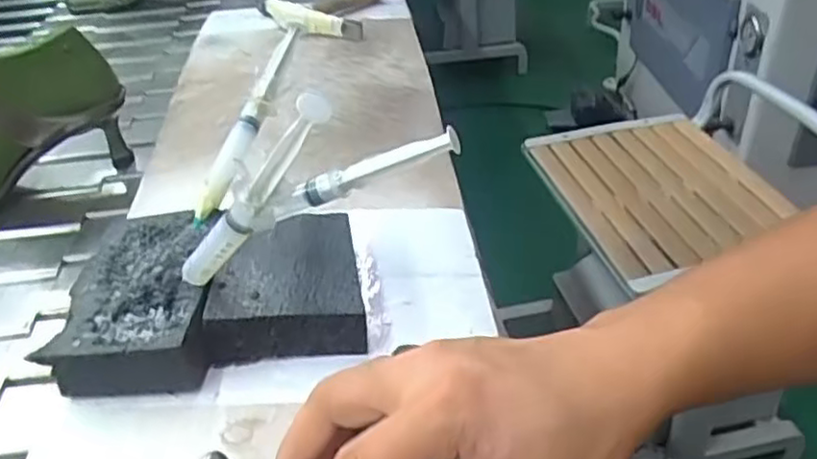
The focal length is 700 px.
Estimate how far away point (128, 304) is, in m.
0.397
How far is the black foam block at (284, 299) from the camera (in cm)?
41.3
